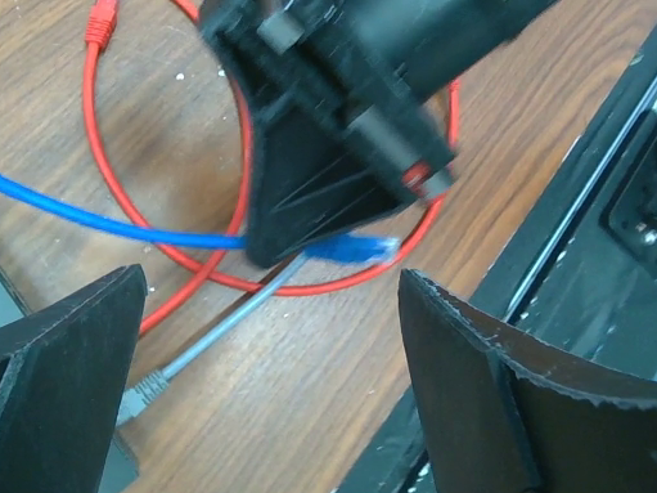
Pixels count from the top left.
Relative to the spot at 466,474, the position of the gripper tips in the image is higher.
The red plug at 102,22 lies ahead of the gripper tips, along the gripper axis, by 7.3 in.
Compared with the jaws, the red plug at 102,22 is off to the left.
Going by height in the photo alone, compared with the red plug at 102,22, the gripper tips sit lower.
